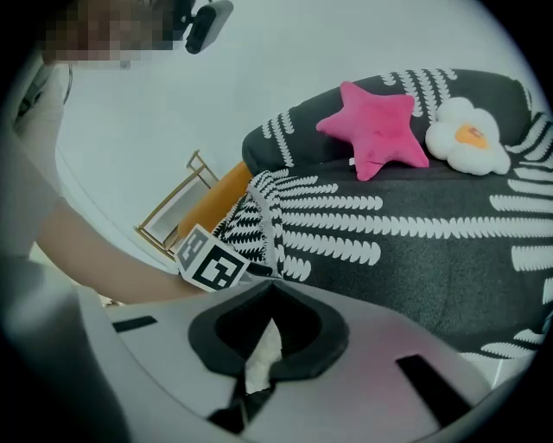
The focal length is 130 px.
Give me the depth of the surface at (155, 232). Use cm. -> approx. 86.9 centimeters
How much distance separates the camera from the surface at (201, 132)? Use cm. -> approx. 88.3 centimeters
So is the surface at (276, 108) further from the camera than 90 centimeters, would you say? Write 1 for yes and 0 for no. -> 0
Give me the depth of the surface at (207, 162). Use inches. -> approx. 45.1 inches
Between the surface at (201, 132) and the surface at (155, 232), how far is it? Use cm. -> approx. 91.8 centimeters
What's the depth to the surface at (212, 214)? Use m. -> approx. 0.603 meters
